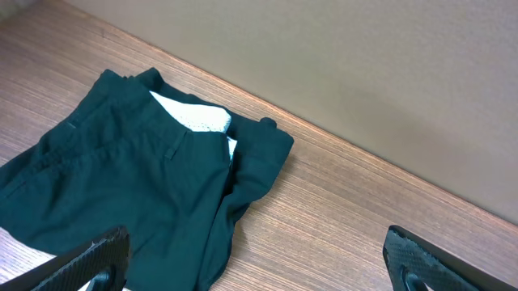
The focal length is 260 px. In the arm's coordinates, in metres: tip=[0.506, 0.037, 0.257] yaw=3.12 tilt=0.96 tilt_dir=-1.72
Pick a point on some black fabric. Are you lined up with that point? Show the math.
Black fabric: at (119, 169)
Spot straight below the gripper: (222, 270)
Gap right in the image ≈ -0.137 m
Gap up in the image ≈ 0.113 m
Image right, in the arm's axes = (cos(yaw), sin(yaw)) = (cos(3.12), sin(3.12)) = (-1.000, 0.022)
Image up, in the arm's axes = (-sin(yaw), cos(yaw)) = (-0.022, -1.000)
Move = gap right × image right + gap up × image up = -0.137 × (-1.000, 0.022) + 0.113 × (-0.022, -1.000) = (0.135, -0.116) m
Goal = tip + move = (0.506, 0.037) + (0.135, -0.116) = (0.641, -0.079) m
Distance to move = √(0.135² + (-0.116)²) = 0.178 m
Lined up (within 0.02 m)? 0.178 ≥ 0.02, so no
